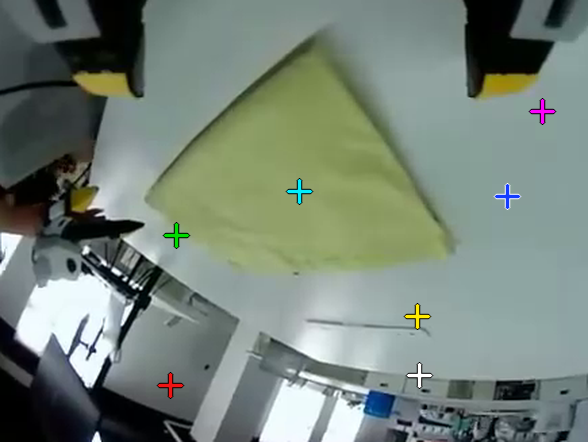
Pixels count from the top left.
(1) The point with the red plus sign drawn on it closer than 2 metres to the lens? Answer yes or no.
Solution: no
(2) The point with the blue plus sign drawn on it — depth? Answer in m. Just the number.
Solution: 0.171
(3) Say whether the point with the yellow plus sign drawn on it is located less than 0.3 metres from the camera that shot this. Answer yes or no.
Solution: no
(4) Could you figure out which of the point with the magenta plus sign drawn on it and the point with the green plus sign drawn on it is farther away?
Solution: point with the green plus sign drawn on it
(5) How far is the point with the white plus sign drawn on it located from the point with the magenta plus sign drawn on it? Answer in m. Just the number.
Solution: 1.036
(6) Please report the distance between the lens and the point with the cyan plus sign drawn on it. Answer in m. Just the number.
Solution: 0.256
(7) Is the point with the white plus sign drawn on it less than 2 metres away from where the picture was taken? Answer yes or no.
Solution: yes
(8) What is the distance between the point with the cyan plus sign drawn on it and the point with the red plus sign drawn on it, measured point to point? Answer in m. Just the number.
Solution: 5.658
